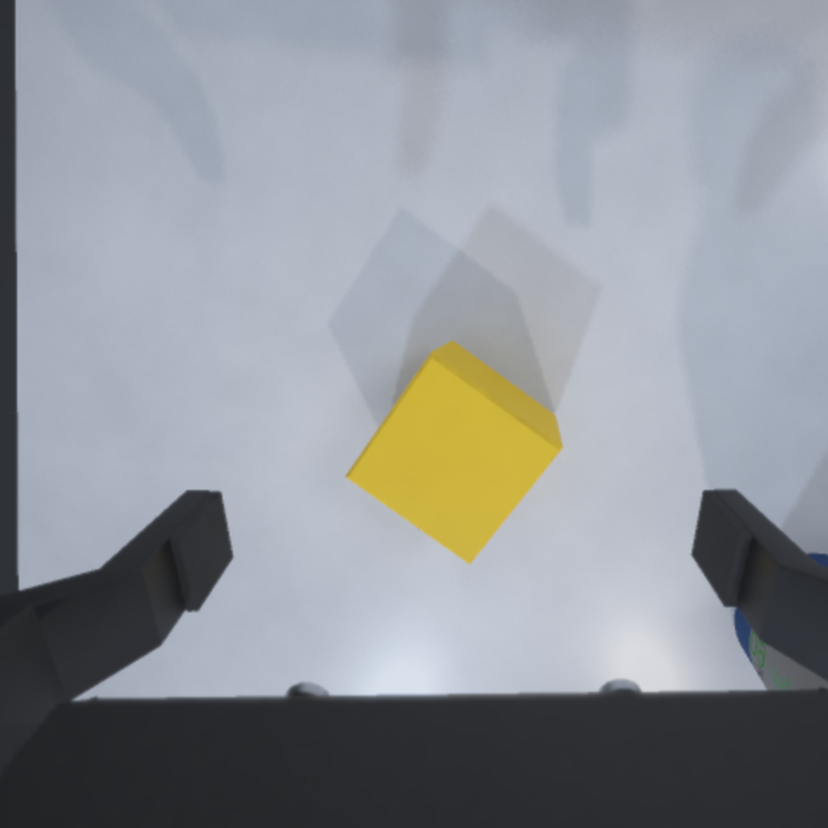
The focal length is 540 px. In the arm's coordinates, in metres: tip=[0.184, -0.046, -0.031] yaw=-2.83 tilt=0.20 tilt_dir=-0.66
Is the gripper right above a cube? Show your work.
Cube: pixel (457, 451)
Spot straight below the gripper: (481, 465)
Gap right in the picture ≈ -0.007 m
Gap up in the picture ≈ 0.004 m
Picture right, in the arm's axes = (cos(yaw), sin(yaw)) = (cos(-2.83), sin(-2.83)) = (-0.952, -0.307)
Picture up, in the arm's axes = (-sin(yaw), cos(yaw)) = (0.307, -0.952)
Move = gap right × picture right + gap up × picture up = -0.007 × (-0.952, -0.307) + 0.004 × (0.307, -0.952) = (0.008, -0.002) m
Goal = tip + move = (0.184, -0.046) + (0.008, -0.002) = (0.192, -0.048) m
Distance to move = √(0.008² + (-0.002)²) = 0.008 m
Lined up (within 0.02 m)? 0.008 < 0.02, so yes
